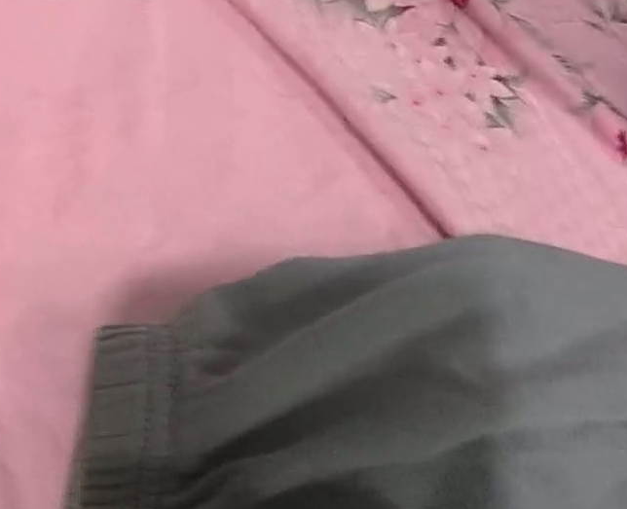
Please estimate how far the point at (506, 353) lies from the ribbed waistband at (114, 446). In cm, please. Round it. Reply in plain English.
roughly 9 cm
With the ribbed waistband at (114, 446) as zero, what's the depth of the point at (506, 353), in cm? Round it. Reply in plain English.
Estimated 2 cm.
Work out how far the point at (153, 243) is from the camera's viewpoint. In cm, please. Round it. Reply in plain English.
Estimated at 15 cm.
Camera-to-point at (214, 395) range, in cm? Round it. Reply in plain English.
Looks like 12 cm.
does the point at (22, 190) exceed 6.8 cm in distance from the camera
Yes
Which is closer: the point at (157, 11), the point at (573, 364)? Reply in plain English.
The point at (573, 364) is closest.
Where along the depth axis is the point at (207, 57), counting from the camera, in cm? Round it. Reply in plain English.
Depth: 19 cm.
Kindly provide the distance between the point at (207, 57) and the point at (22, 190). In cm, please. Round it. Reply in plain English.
Roughly 8 cm.
